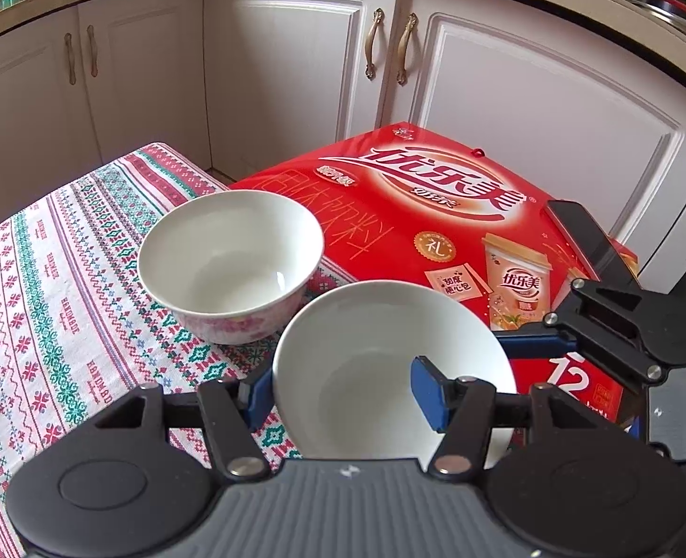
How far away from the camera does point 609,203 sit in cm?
46.3

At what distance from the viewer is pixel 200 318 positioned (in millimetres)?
163

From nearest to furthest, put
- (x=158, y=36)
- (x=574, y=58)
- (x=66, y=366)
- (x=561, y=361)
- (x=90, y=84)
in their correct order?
(x=66, y=366), (x=561, y=361), (x=574, y=58), (x=90, y=84), (x=158, y=36)

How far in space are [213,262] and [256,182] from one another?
0.150m

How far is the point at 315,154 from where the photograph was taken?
1.354 feet

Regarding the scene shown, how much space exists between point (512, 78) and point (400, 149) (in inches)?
9.90

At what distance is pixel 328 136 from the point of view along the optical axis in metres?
0.765

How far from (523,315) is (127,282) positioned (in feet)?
1.084

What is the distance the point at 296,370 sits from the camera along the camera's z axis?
152mm

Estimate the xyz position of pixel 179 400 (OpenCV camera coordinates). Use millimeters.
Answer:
(-49, 36, 92)

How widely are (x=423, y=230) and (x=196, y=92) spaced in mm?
972

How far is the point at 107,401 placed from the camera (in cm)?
17.2

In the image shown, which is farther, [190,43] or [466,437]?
[190,43]

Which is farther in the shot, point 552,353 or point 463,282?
point 463,282

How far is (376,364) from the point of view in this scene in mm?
175

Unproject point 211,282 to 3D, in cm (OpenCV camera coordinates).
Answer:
(-9.4, 0.2, 23.9)

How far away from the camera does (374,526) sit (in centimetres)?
4.4

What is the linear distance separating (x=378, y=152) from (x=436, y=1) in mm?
333

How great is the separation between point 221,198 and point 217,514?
0.723 feet

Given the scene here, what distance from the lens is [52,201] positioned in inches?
11.62

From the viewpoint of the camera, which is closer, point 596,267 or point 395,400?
point 395,400

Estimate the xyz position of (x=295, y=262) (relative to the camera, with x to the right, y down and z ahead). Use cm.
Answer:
(-3.2, -1.1, 23.3)

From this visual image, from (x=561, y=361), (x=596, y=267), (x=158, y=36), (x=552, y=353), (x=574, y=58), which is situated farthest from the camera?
(x=158, y=36)
